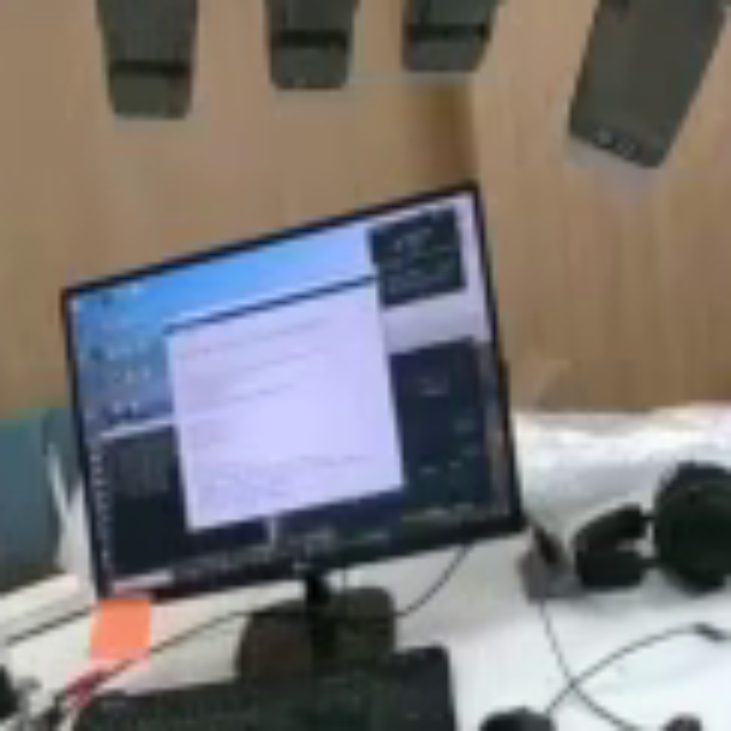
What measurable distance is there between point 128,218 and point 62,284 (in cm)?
27.8

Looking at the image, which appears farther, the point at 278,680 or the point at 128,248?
the point at 128,248

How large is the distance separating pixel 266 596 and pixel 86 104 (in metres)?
1.833

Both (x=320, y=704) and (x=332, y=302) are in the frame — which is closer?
(x=320, y=704)

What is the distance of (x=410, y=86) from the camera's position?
2673 mm

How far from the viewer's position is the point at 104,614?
39.86 inches

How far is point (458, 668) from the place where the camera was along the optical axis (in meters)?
0.947

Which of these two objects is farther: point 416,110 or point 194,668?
point 416,110

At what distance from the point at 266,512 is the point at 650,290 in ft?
6.172

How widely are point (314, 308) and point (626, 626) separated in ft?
1.479

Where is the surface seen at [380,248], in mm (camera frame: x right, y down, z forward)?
(16, -108, 1015)

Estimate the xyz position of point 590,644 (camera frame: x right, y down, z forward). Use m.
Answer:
(0.244, 0.231, 0.940)

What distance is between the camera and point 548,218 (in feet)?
8.365

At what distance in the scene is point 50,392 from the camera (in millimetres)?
2661

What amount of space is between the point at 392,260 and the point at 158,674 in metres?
0.498

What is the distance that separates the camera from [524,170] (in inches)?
99.73

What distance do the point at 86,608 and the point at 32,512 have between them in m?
1.232

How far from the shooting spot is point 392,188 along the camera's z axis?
8.873 feet

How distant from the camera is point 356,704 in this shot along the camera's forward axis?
0.883 meters

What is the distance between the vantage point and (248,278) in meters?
1.023

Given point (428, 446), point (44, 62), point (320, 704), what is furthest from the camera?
point (44, 62)

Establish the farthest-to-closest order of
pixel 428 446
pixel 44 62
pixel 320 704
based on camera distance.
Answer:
1. pixel 44 62
2. pixel 428 446
3. pixel 320 704

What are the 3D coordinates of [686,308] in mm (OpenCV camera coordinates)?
(962, -131, 2618)
